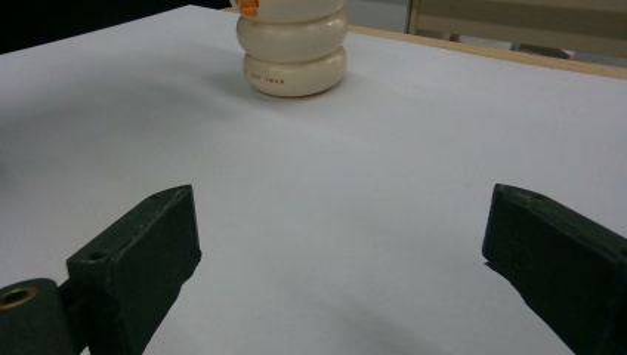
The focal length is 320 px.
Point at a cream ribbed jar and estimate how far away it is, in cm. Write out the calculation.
Location: (293, 31)
Edges: (243, 48), (342, 48)
Span in pixels = 342 - 243 = 99 px
Physical span ≈ 8.8 cm
Distance from the camera = focal length × physical span / span in pixels = 320 × 8.8 / 99 = 28.4 cm
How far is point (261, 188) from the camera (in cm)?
20.8
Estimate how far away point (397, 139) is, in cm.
24.3
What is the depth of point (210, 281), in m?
0.158
